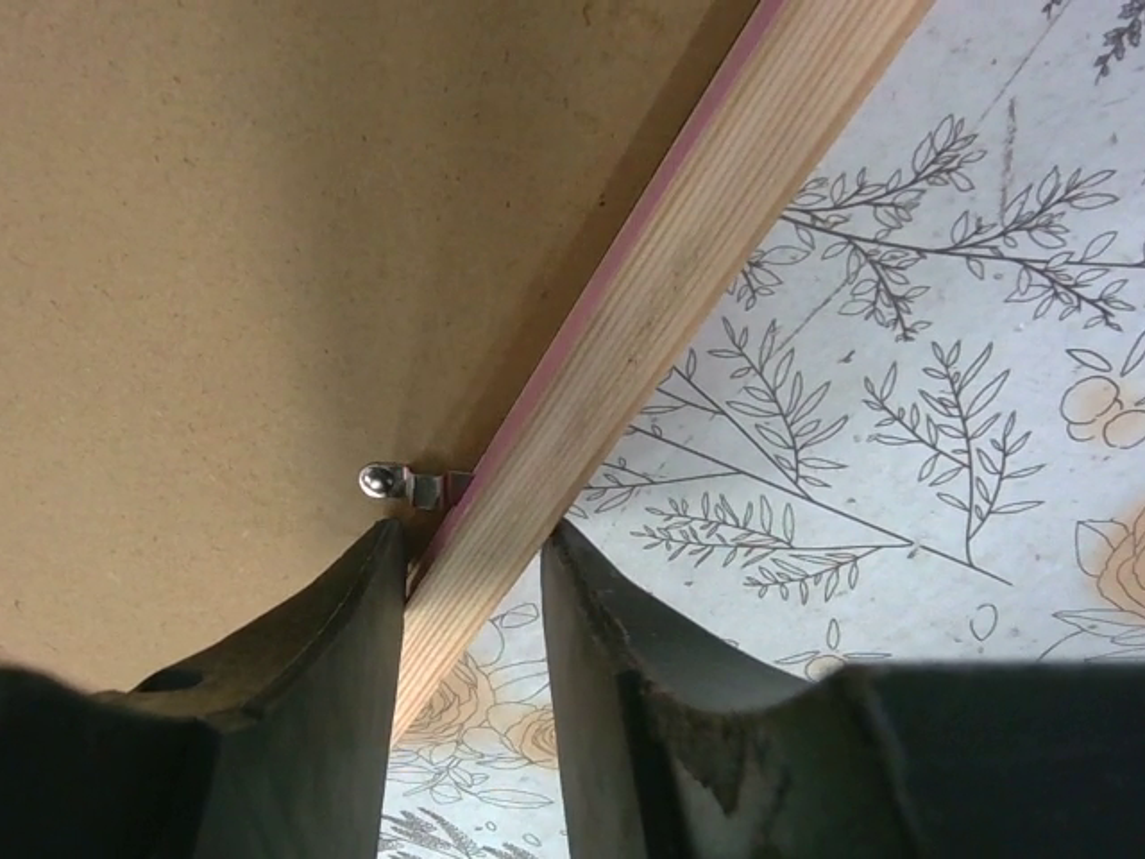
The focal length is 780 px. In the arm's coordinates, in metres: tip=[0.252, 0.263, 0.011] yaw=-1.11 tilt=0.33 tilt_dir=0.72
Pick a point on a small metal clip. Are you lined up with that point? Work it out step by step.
Small metal clip: pixel (387, 478)
Going straight down, the gripper lands at: (471, 533)
Offset right in the image ~ -0.016 m
Offset up in the image ~ 0.010 m
Image right, in the arm's axes = (cos(yaw), sin(yaw)) = (cos(-1.11), sin(-1.11)) = (0.445, -0.896)
Image up, in the arm's axes = (-sin(yaw), cos(yaw)) = (0.896, 0.445)
Move = offset right * image right + offset up * image up = -0.016 * (0.445, -0.896) + 0.010 * (0.896, 0.445) = (0.002, 0.019) m
Goal = tip + move = (0.252, 0.263) + (0.002, 0.019) = (0.254, 0.282) m
Length of the move = sqrt(0.002**2 + 0.019**2) = 0.019 m
Lined up (within 0.02 m)? 0.019 < 0.02, so yes
